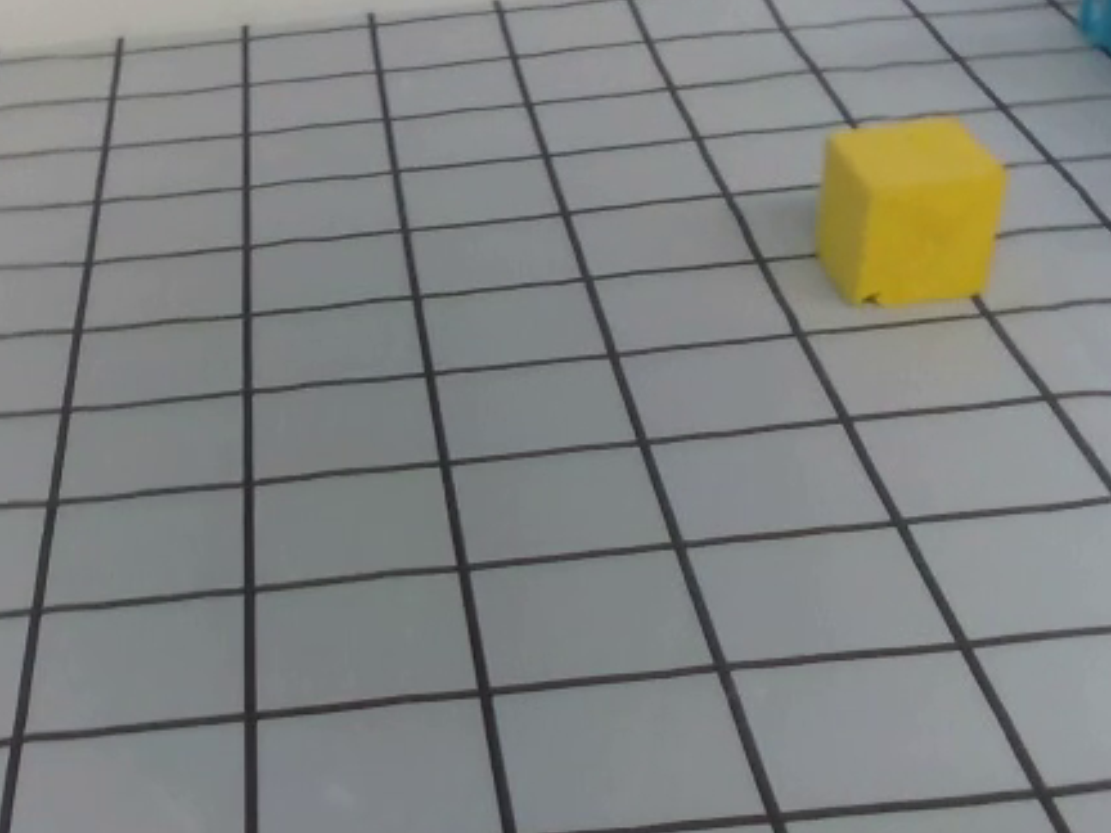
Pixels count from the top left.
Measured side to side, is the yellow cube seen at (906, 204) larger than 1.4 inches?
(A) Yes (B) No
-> (A) Yes
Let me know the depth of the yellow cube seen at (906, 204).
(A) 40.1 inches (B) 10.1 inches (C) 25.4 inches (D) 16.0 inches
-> (D) 16.0 inches
